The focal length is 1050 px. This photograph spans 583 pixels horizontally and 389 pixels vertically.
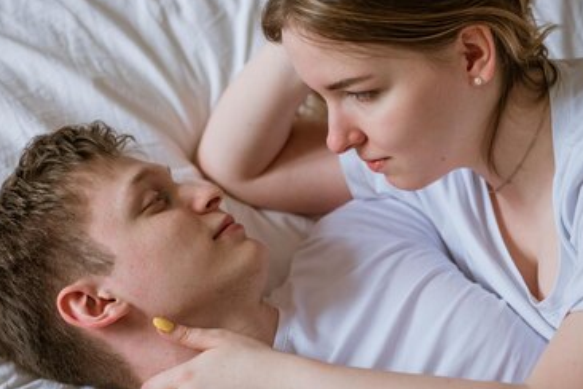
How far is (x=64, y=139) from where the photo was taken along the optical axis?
4.22 feet

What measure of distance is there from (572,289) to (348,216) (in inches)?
15.9

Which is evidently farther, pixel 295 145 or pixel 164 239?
pixel 295 145

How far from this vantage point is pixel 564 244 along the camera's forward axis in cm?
115

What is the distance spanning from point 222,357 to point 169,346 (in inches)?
3.1

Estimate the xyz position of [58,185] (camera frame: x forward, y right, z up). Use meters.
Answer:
(1.23, -0.27, 0.01)

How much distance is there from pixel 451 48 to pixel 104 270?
46 centimetres

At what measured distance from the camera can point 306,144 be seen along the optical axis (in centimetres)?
146

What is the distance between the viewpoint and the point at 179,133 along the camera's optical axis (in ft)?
4.87

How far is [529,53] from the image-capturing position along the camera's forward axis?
3.75ft

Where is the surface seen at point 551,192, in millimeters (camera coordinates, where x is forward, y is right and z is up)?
(1199, 297, 3)

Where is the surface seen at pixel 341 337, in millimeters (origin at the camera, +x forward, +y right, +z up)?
(1242, 59, -169)

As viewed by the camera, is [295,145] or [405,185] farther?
[295,145]

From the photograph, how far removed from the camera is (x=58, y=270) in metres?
1.21

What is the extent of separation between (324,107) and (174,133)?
0.71ft

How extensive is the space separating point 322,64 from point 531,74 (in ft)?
0.87

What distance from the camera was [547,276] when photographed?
1.21 m

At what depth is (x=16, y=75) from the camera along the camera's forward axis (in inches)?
57.3

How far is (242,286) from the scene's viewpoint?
4.05 feet

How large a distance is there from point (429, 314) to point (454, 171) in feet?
0.62
